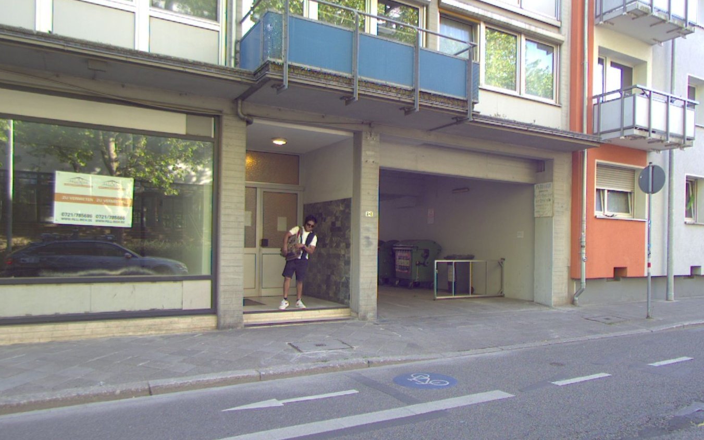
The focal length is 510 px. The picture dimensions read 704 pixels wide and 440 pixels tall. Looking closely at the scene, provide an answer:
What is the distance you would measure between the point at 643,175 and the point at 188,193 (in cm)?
940

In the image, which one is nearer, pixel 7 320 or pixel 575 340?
pixel 7 320

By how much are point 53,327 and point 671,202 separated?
15042mm

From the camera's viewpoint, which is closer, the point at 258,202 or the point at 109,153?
the point at 109,153

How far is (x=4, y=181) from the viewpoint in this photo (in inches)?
662

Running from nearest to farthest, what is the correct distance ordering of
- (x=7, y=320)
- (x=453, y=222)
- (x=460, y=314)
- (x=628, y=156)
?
(x=7, y=320) < (x=460, y=314) < (x=628, y=156) < (x=453, y=222)

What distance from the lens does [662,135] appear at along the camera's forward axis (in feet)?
39.9

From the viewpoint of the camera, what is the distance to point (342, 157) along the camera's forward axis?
991 cm

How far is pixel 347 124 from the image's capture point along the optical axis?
30.9 feet

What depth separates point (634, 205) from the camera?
1377 cm

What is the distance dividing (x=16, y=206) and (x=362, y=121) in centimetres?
1534

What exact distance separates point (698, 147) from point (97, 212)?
1590 cm

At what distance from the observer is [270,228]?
446 inches

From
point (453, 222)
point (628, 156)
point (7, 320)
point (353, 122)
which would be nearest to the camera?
point (7, 320)

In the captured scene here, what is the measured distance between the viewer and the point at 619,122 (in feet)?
38.6

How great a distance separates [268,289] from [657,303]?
9.35 metres

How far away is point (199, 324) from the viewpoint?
26.4 ft

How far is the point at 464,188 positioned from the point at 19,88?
11070 millimetres

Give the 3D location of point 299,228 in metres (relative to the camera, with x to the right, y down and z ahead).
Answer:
(-0.94, 0.14, 9.25)

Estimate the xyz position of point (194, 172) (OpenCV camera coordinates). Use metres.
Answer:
(-2.79, -0.80, 9.12)

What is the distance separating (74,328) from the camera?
23.7 feet

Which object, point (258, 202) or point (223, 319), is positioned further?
point (258, 202)

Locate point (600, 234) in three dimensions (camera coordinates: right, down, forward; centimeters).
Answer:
(620, 35, 1273)
